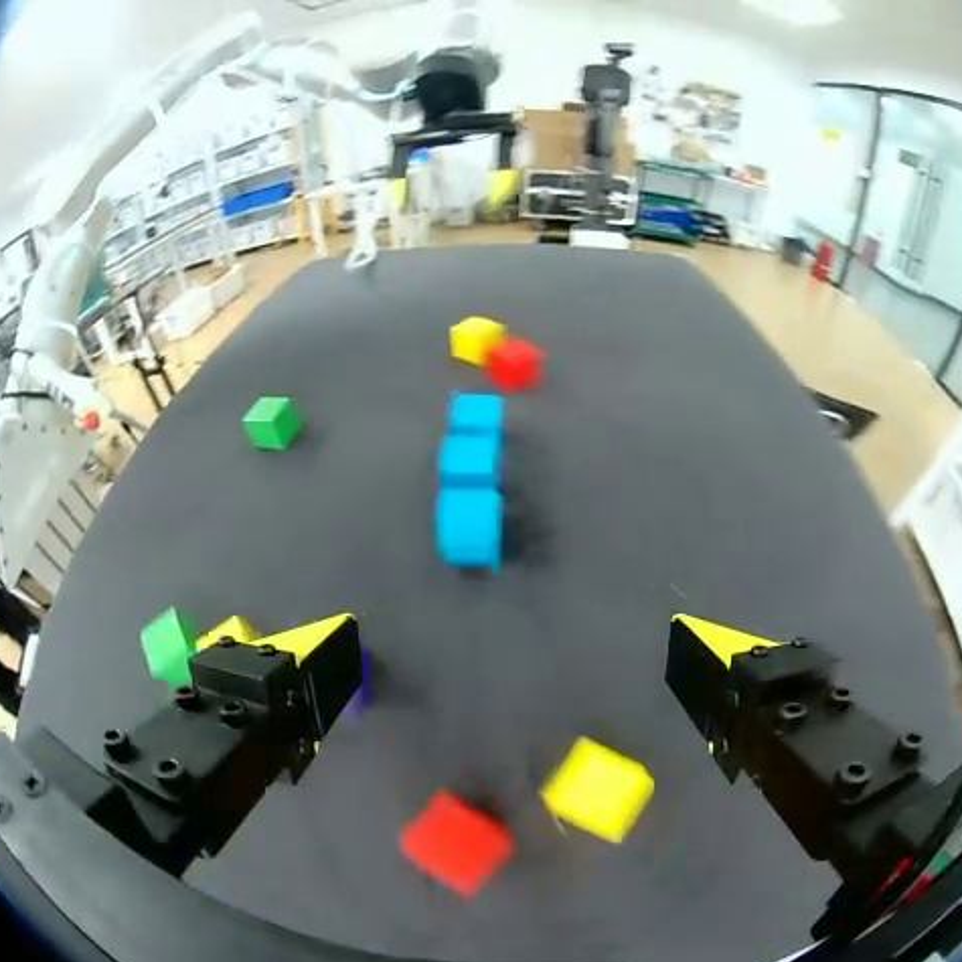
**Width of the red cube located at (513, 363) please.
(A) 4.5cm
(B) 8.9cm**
(A)

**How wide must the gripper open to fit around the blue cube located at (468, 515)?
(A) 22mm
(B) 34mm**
(B)

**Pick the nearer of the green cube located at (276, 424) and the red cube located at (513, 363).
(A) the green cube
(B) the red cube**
(A)

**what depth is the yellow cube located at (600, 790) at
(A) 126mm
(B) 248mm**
(A)

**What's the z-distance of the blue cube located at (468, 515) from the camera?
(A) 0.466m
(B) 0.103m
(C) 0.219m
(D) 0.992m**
(C)

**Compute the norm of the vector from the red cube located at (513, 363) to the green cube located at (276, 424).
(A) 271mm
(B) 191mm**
(B)

